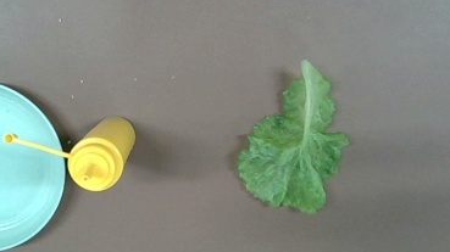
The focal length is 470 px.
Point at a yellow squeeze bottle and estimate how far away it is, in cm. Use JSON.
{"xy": [98, 156], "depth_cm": 39.5}
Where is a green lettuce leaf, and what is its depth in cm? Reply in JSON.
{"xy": [288, 162], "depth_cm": 52.9}
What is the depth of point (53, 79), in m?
0.537
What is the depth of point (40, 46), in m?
0.532
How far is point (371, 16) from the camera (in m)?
0.525
